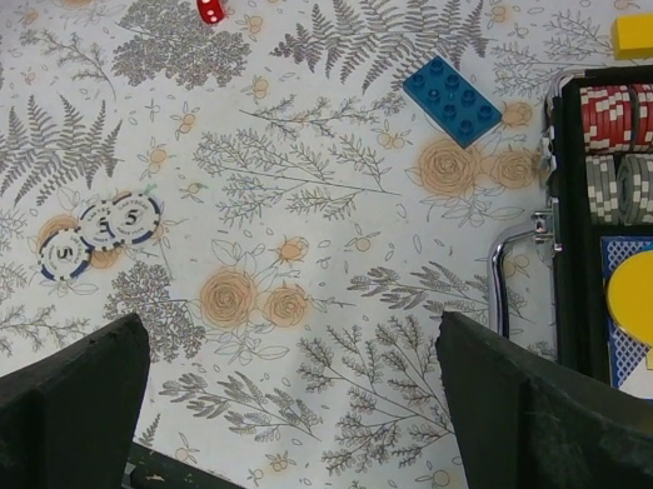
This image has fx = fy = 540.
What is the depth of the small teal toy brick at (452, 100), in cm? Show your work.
True size ≈ 3.3 cm
Endpoints: (433, 119), (469, 84)
Size in the image = √((469 − 433)² + (119 − 84)²) = 50 px
Distance = focal length × true size ÷ size in the image = 540 × 3.3 ÷ 50 = 35.6 cm
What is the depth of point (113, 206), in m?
0.400
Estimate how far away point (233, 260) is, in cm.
37.5
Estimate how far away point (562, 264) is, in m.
0.294
